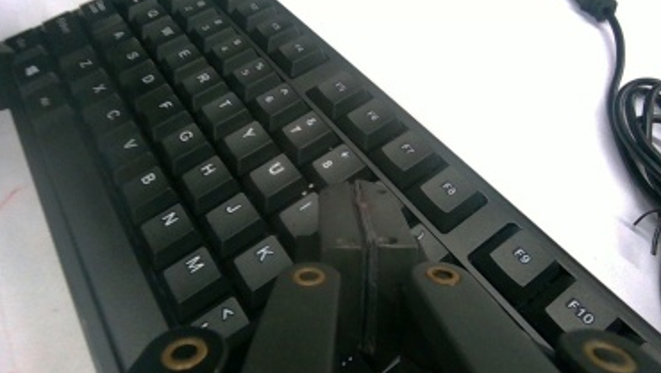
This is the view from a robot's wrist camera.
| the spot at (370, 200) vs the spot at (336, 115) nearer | the spot at (370, 200) |
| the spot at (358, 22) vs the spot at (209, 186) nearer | the spot at (209, 186) |
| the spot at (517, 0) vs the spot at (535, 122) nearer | the spot at (535, 122) |
